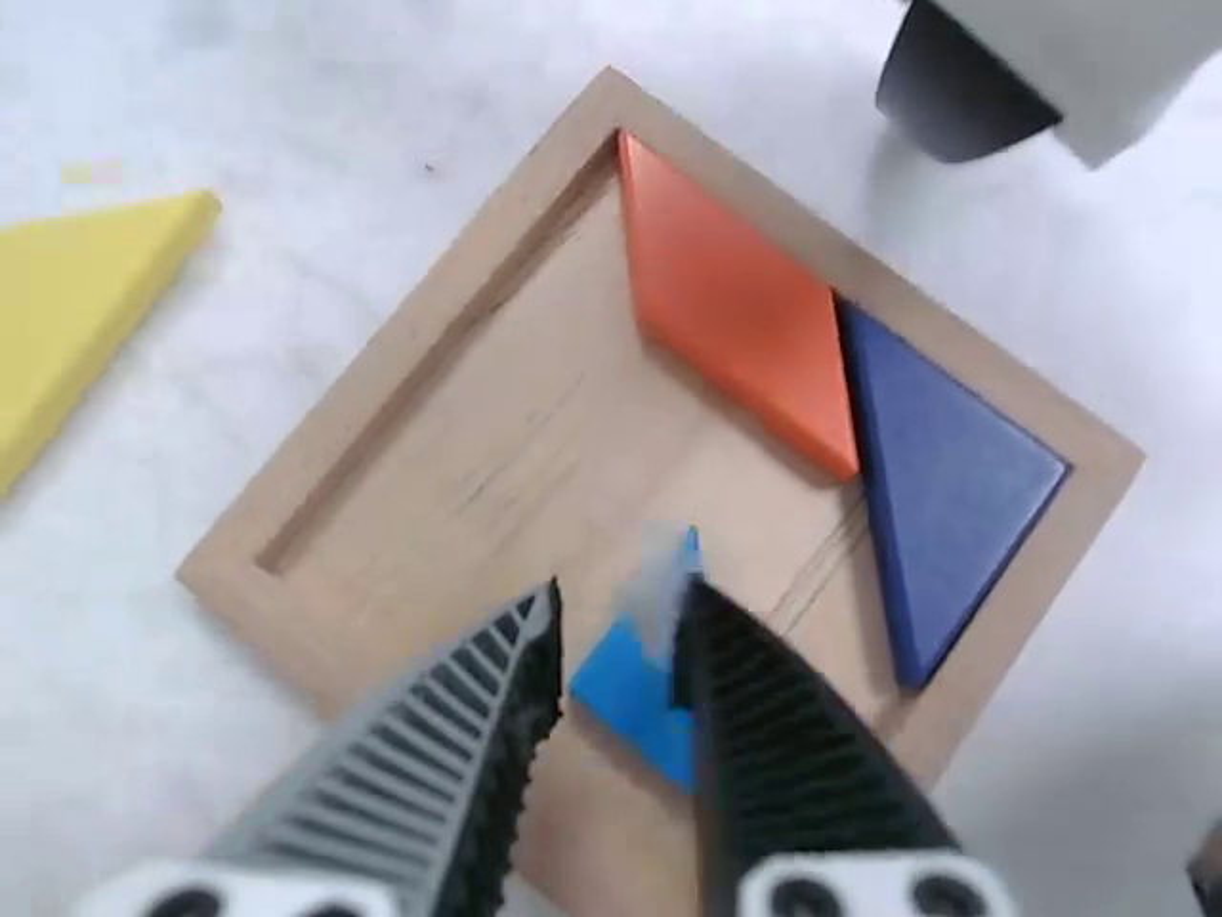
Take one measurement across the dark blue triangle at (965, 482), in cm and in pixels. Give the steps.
Actual span ≈ 3.6 cm
Opposite edges: (867, 498), (1071, 467)
Span in the image = √((1071 - 867)² + (498 - 467)²) = 206 px
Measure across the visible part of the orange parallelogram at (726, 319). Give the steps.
Actual span ≈ 2.7 cm
Opposite edges: (688, 368), (780, 251)
Span in the image = √((780 - 688)² + (368 - 251)²) = 149 px
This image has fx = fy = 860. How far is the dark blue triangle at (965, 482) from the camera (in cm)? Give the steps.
Depth = focal length · actual span / span in the image = 860 · 3.6 / 206 = 15.0 cm
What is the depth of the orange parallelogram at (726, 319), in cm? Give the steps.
Depth = focal length · actual span / span in the image = 860 · 2.7 / 149 = 15.6 cm
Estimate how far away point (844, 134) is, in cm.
17.2
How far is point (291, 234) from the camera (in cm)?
16.9
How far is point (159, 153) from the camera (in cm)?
17.3
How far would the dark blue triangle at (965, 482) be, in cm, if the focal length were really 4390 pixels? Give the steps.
Depth = focal length · actual span / span in the image = 4390 · 3.6 / 206 = 76.7 cm
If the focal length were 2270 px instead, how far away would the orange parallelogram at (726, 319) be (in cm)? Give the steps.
Depth = focal length · actual span / span in the image = 2270 · 2.7 / 149 = 41.1 cm
